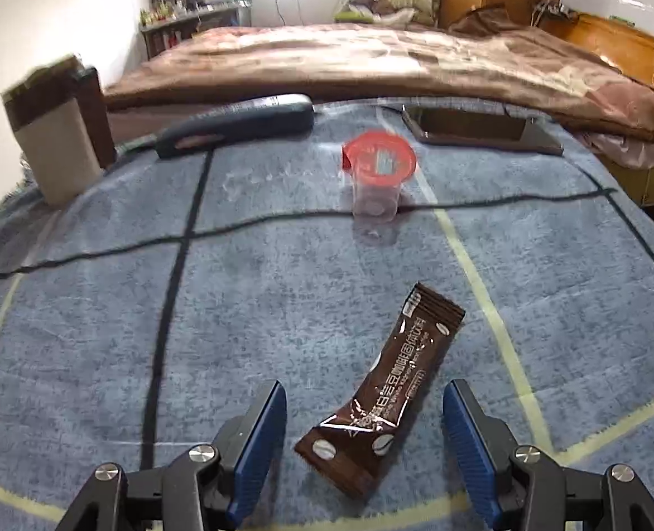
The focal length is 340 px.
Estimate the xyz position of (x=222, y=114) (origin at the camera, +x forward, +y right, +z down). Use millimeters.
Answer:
(280, -95, -137)

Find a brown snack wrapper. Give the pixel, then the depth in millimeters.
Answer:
(388, 401), 112 millimeters

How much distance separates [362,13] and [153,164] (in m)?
2.400

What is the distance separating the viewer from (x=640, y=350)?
0.389 ft

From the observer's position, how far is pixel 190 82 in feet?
1.775

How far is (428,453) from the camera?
103mm

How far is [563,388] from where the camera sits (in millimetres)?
113

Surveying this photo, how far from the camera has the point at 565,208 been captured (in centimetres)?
19.9

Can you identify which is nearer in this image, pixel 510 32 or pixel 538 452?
pixel 538 452

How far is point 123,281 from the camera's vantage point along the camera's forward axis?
0.172m

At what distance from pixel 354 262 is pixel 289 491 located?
0.363ft

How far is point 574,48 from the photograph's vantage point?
3.447 ft

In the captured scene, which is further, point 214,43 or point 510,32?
point 510,32

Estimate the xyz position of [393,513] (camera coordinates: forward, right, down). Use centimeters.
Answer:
(8.9, 2.0, 8.0)

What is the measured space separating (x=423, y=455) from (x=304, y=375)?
0.179 feet

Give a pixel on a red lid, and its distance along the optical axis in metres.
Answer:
(378, 177), 0.185 metres

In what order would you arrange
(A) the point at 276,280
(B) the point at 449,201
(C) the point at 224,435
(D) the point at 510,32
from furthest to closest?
(D) the point at 510,32, (B) the point at 449,201, (A) the point at 276,280, (C) the point at 224,435

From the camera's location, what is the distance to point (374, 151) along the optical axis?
0.187 m

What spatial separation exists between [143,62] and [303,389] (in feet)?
8.412
